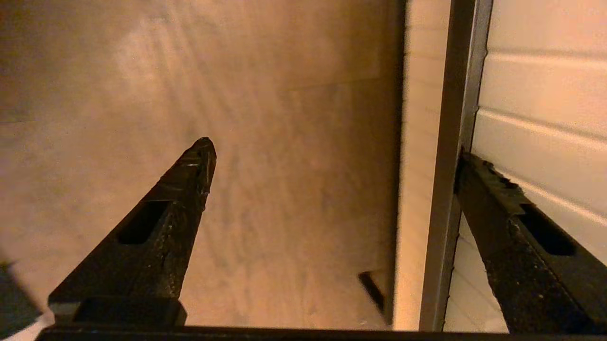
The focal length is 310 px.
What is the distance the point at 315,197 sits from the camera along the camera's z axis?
1.465 ft

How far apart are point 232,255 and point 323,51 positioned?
1.015ft

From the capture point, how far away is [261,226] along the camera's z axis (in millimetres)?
444

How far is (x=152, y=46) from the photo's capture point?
0.319 metres

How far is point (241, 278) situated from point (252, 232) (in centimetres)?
8.5

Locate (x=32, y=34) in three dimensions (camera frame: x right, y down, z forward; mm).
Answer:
(-257, -131, 287)

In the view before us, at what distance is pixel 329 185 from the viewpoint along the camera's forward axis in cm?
44.4

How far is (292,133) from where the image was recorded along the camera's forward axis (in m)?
0.398

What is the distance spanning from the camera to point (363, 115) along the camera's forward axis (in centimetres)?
41.5

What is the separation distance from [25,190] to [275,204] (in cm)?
29.0

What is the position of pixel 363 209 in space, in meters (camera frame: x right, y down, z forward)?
(0.092, 0.057, 0.477)

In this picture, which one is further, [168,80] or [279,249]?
[279,249]

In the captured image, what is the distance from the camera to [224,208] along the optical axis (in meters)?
0.418

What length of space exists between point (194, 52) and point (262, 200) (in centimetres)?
20.4

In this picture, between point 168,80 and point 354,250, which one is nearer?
point 168,80

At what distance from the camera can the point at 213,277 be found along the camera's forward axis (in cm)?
45.9

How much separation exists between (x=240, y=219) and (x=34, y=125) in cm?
25.3

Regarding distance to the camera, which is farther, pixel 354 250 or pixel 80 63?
pixel 354 250

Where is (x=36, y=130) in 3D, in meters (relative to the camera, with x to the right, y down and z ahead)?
(-0.284, -0.045, 0.320)

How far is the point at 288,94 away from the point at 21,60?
26.6 centimetres

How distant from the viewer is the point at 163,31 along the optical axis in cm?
31.5
